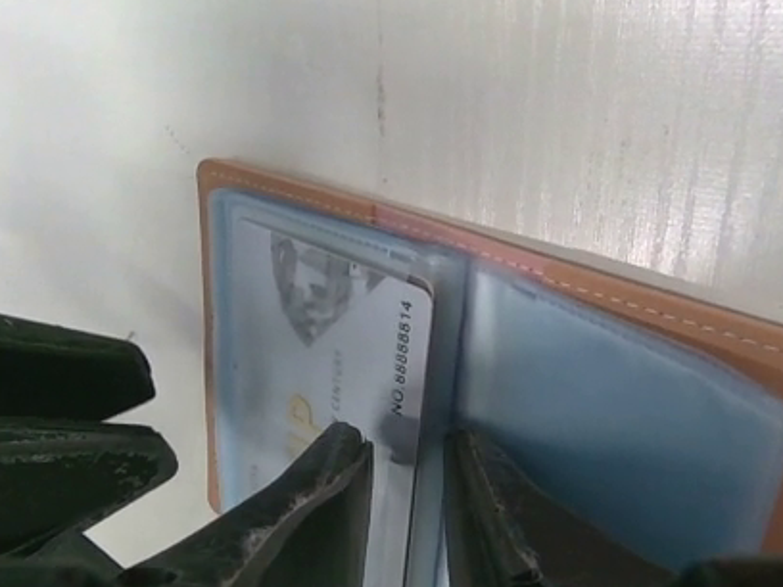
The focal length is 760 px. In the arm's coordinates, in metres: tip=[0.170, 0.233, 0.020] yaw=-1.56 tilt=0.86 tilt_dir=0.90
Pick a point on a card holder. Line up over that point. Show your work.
Card holder: at (707, 430)
Going straight down, the gripper lands at: (415, 442)
Gap right in the image ≈ 0.055 m
Gap up in the image ≈ 0.020 m
Image right, in the arm's axes = (cos(yaw), sin(yaw)) = (cos(-1.56), sin(-1.56)) = (0.011, -1.000)
Image up, in the arm's axes = (-sin(yaw), cos(yaw)) = (1.000, 0.011)
Move = gap right × image right + gap up × image up = 0.055 × (0.011, -1.000) + 0.020 × (1.000, 0.011) = (0.021, -0.055) m
Goal = tip + move = (0.170, 0.233) + (0.021, -0.055) = (0.191, 0.178) m
Length of the move = √(0.021² + (-0.055)²) = 0.059 m
Lined up before moving (within 0.02 m)? 0.059 ≥ 0.02, so no
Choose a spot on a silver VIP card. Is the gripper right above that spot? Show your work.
Silver VIP card: at (329, 342)
Going straight down, the gripper lands at: (415, 442)
Gap right in the image ≈ -0.023 m
Gap up in the image ≈ 0.015 m
Image right, in the arm's axes = (cos(yaw), sin(yaw)) = (cos(-1.56), sin(-1.56)) = (0.011, -1.000)
Image up, in the arm's axes = (-sin(yaw), cos(yaw)) = (1.000, 0.011)
Move = gap right × image right + gap up × image up = -0.023 × (0.011, -1.000) + 0.015 × (1.000, 0.011) = (0.015, 0.023) m
Goal = tip + move = (0.170, 0.233) + (0.015, 0.023) = (0.185, 0.256) m
Length of the move = √(0.015² + 0.023²) = 0.027 m
Lined up (within 0.02 m)? 0.027 ≥ 0.02, so no
